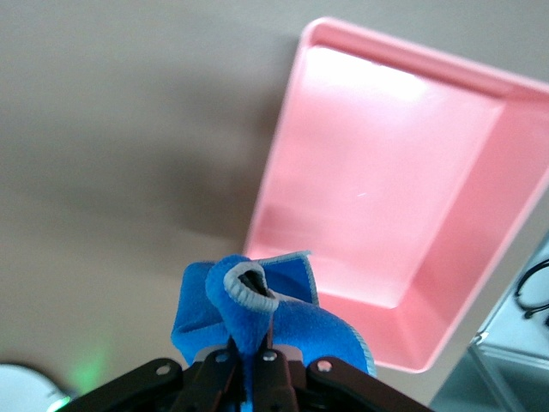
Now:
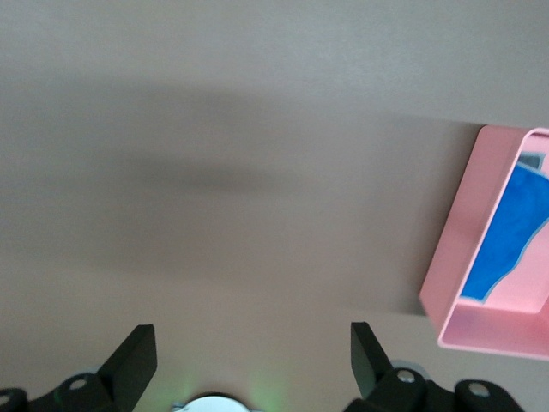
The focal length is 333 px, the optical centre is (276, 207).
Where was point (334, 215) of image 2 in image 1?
[121, 148]
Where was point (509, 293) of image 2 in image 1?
[355, 278]
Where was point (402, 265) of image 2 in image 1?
[217, 226]
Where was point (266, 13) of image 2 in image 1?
out of view
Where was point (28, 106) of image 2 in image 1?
out of view
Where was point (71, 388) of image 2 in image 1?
on the gripper
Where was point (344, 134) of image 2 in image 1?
[120, 32]
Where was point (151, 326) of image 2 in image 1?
on the gripper
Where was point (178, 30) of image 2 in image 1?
out of view
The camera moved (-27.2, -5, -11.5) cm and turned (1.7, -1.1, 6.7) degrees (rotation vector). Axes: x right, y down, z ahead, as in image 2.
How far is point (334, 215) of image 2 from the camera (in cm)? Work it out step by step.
Match in image 1: (121, 148)
Lens distortion: small
Without the rotation = (121, 148) rotated by (-1.7, 1.1, -6.7) degrees = (124, 176)
Parallax in x = 124 - 334 = -210 px
Pixels from centre = 124 - 276 = -152 px
Depth = (focal length * move right - pixels from centre * move ahead) / parallax = (333 * (-27.2) - (-152) * (-11.5)) / (-210) = (-9057.6 - 1748) / (-210) = -10805.6 / (-210) = 51.5 cm
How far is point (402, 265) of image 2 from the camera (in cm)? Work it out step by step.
Match in image 1: (217, 226)
Lens distortion: small
Without the rotation = (217, 226) rotated by (-1.7, 1.1, -6.7) degrees = (227, 242)
Parallax in x = 227 - 402 = -175 px
Pixels from centre = 227 - 276 = -49 px
Depth = (focal length * move right - pixels from centre * move ahead) / parallax = (333 * (-27.2) - (-49) * (-11.5)) / (-175) = (-9057.6 - 563.5) / (-175) = -9621.1 / (-175) = 55.0 cm
